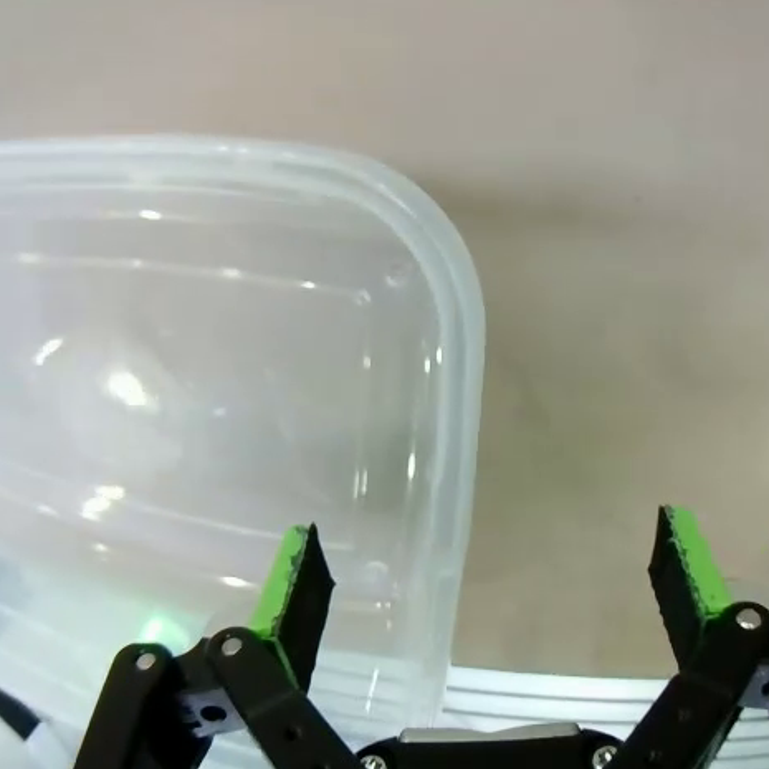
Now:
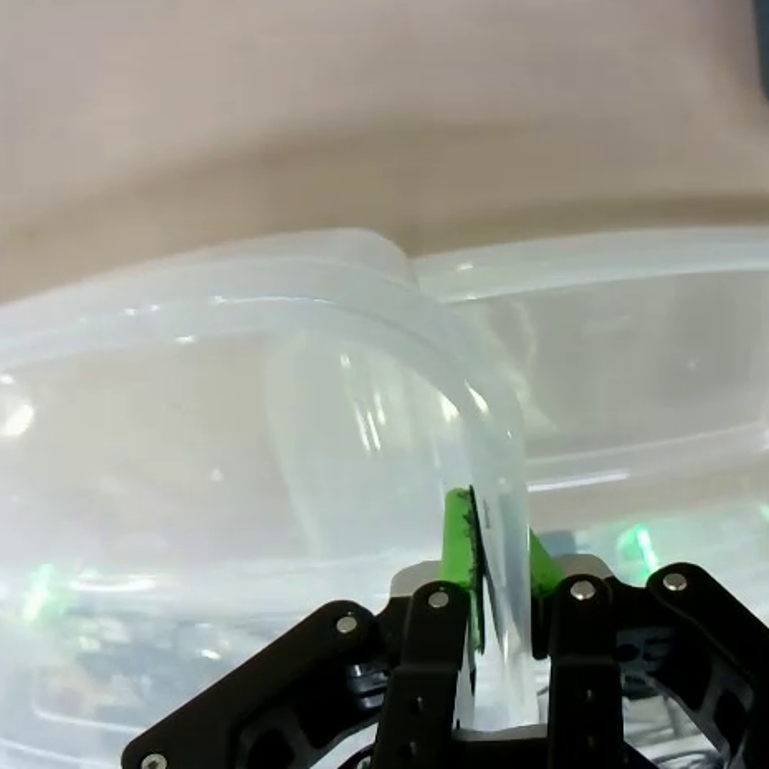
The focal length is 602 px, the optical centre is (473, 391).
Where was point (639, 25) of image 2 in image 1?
out of view
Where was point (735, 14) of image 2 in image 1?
out of view
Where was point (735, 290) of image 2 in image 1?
out of view
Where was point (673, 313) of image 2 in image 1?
out of view
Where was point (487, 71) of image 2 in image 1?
out of view
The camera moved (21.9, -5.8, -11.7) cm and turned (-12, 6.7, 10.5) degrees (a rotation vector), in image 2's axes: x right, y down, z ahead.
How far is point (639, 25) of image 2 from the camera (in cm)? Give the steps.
In image 1: out of view, so can't triangulate
Depth by eye ≈ 24.8 cm
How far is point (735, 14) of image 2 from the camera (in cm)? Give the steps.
In image 1: out of view, so can't triangulate
Depth by eye ≈ 24.5 cm
